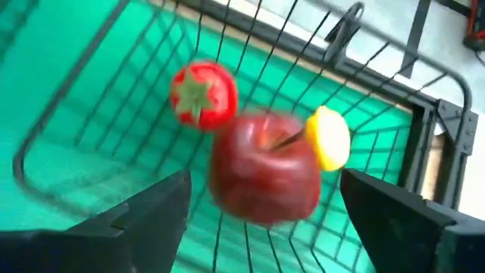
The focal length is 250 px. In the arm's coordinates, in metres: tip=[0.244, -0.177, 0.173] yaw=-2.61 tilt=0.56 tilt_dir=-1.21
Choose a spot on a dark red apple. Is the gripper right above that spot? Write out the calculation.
Dark red apple: pixel (264, 170)
Where the gripper would land: (249, 181)
Error right in the picture ≈ 0.010 m
Error up in the picture ≈ 0.008 m
Picture right, in the arm's axes = (cos(yaw), sin(yaw)) = (cos(-2.61), sin(-2.61)) = (-0.862, -0.507)
Picture up, in the arm's axes = (-sin(yaw), cos(yaw)) = (0.507, -0.862)
Move = error right × picture right + error up × picture up = 0.010 × (-0.862, -0.507) + 0.008 × (0.507, -0.862) = (-0.005, -0.012) m
Goal = tip + move = (0.244, -0.177) + (-0.005, -0.012) = (0.239, -0.189) m
Length of the move = √((-0.005)² + (-0.012)²) = 0.013 m
Lined up (within 0.02 m)? 0.013 < 0.02, so yes
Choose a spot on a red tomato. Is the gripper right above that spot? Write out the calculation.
Red tomato: pixel (202, 94)
Where the gripper would land: (249, 181)
Error right in the picture ≈ -0.041 m
Error up in the picture ≈ 0.084 m
Picture right, in the arm's axes = (cos(yaw), sin(yaw)) = (cos(-2.61), sin(-2.61)) = (-0.862, -0.507)
Picture up, in the arm's axes = (-sin(yaw), cos(yaw)) = (0.507, -0.862)
Move = error right × picture right + error up × picture up = -0.041 × (-0.862, -0.507) + 0.084 × (0.507, -0.862) = (0.078, -0.052) m
Goal = tip + move = (0.244, -0.177) + (0.078, -0.052) = (0.322, -0.229) m
Length of the move = √(0.078² + (-0.052)²) = 0.094 m
Lined up (within 0.02 m)? 0.094 ≥ 0.02, so no
